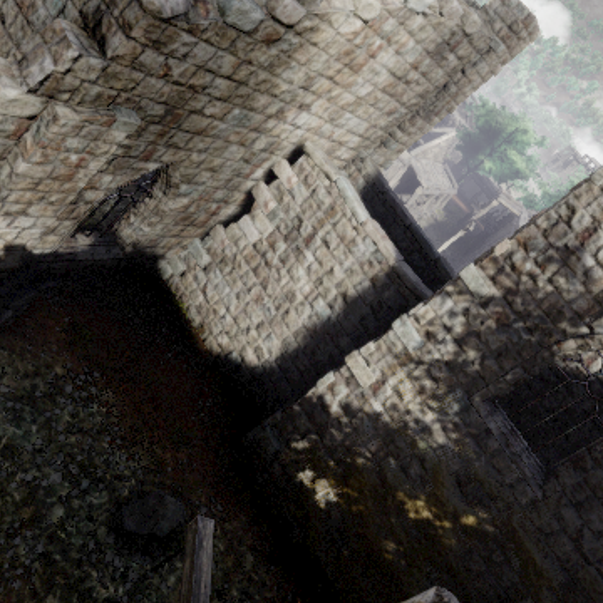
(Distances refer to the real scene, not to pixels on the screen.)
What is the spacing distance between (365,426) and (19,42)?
9429mm

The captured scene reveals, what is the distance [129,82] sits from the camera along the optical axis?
8738 millimetres

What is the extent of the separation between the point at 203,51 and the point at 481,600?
11.1m

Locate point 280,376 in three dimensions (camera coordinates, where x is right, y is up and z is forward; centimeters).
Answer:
(-45, -178, 1381)

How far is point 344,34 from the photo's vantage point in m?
10.3

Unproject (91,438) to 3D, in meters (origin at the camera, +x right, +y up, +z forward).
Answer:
(-3.90, -2.50, 11.09)

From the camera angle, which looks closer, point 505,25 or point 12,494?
point 12,494

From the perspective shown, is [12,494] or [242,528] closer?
[12,494]

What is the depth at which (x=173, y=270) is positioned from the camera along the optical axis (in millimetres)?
15168

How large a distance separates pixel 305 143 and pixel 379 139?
11.8 feet

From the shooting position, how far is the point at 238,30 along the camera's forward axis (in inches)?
348

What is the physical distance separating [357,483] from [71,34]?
31.5ft

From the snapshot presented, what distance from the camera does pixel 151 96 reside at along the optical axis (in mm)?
9269

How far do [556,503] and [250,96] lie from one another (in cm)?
959

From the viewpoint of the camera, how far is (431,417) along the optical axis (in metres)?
10.5

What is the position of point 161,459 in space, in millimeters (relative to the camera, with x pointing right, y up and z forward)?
(-2770, -3144, 11824)

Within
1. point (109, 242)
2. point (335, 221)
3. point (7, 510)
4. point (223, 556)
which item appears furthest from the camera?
point (109, 242)

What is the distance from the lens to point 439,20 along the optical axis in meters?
11.4

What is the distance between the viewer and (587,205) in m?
8.63

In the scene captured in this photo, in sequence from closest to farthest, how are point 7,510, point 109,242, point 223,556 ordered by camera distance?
point 7,510
point 223,556
point 109,242

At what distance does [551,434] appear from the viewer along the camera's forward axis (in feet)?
47.9

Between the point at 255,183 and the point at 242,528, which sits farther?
the point at 255,183

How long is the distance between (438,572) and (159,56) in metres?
10.7
